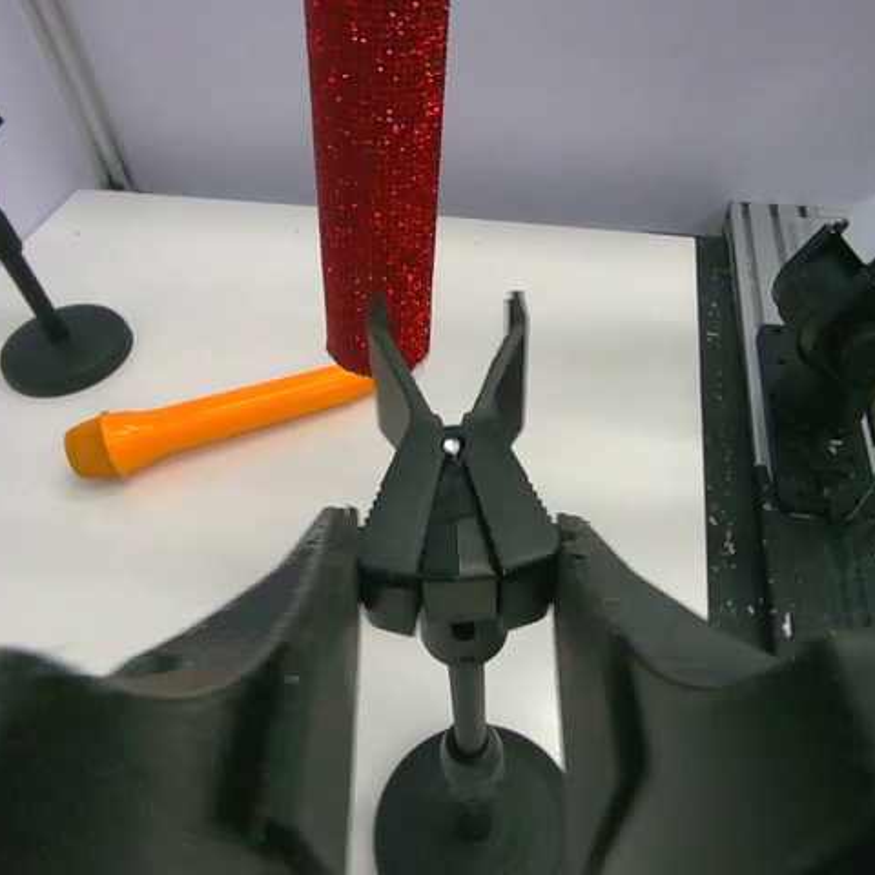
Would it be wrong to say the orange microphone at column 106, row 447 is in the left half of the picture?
No

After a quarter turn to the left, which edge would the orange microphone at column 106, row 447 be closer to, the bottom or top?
Bottom

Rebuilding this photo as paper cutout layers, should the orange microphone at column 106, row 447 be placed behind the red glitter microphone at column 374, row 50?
Yes

